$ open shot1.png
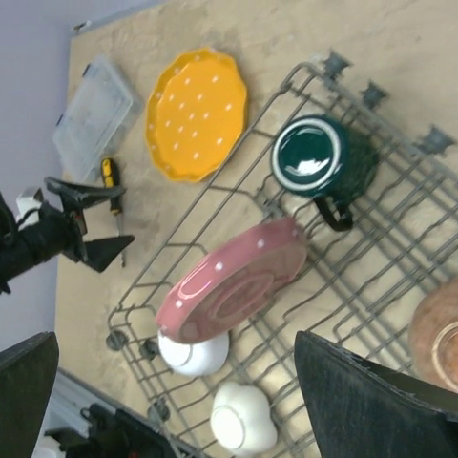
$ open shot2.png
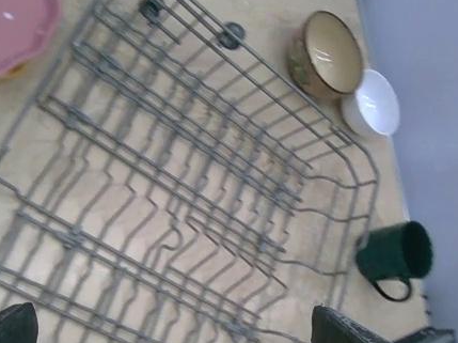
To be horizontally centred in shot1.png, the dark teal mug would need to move left.
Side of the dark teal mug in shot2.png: right.
